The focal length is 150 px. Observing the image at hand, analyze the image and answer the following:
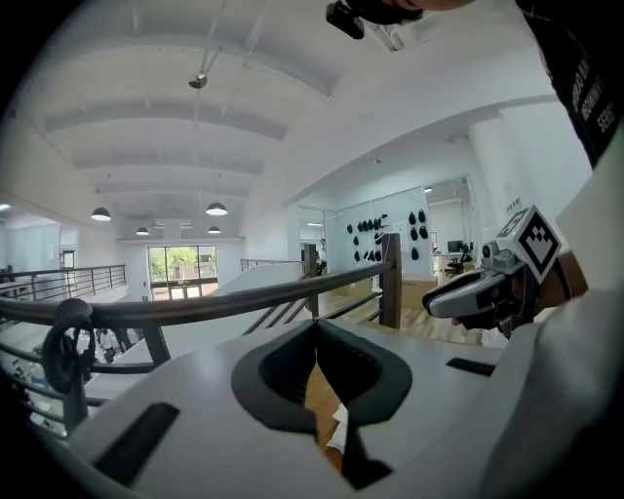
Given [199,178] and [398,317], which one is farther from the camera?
[199,178]

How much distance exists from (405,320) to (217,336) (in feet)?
8.91

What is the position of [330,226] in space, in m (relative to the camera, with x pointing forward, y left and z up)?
(4.339, -0.474, 0.653)

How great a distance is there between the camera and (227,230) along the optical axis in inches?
218.19

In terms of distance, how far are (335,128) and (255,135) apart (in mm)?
1989

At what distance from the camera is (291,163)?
260.8 centimetres

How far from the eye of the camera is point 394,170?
9.583 ft

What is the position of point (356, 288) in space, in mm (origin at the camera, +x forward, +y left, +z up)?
(3478, -1036, -997)

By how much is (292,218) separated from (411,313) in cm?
317.8

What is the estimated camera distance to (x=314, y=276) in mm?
2452

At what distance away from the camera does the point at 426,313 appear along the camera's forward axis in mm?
2060

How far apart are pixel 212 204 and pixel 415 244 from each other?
464.2 centimetres

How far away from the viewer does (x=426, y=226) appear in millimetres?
2514

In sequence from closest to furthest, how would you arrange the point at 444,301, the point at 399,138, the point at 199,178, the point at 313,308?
the point at 444,301 < the point at 399,138 < the point at 313,308 < the point at 199,178

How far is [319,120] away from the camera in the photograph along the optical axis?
189.5 cm

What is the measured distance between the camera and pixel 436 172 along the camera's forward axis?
2.26 m

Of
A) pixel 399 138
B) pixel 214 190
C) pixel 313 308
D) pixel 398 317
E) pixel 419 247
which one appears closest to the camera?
pixel 399 138

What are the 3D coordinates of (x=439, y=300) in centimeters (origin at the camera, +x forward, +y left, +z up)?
(13.9, -14.9, -6.2)

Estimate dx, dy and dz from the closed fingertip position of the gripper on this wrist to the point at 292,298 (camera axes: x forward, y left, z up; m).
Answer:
(0.493, 0.102, -0.160)

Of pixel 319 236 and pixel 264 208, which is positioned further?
pixel 319 236

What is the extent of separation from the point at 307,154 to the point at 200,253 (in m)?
5.89

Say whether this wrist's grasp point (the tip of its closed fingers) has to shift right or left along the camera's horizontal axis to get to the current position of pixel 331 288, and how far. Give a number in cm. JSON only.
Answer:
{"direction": "right", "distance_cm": 8.6}

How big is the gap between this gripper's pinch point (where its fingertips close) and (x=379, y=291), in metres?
1.14

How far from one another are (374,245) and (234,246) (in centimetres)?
547.2

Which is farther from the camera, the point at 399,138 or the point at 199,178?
the point at 199,178

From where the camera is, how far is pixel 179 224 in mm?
4323

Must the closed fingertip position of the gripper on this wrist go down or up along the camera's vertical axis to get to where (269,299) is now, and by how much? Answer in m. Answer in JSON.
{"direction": "down", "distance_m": 0.143}
